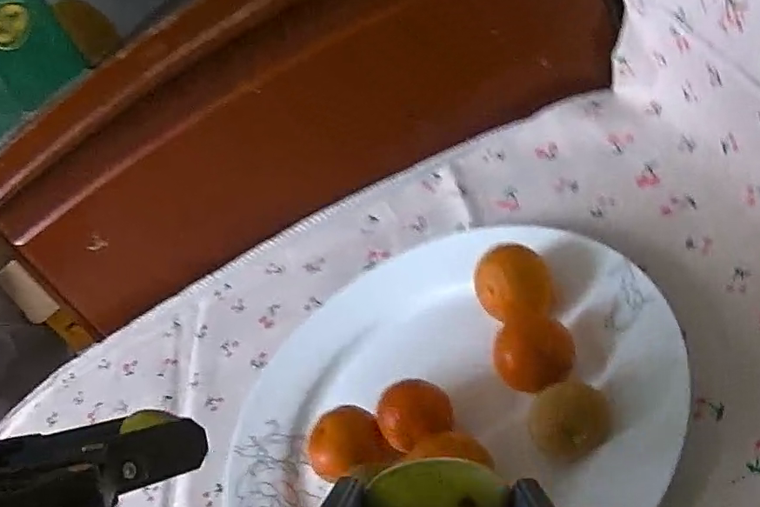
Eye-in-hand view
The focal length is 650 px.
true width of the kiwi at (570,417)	3.0 cm.
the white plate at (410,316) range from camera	31.7 cm.
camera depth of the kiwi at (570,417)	21.8 cm.
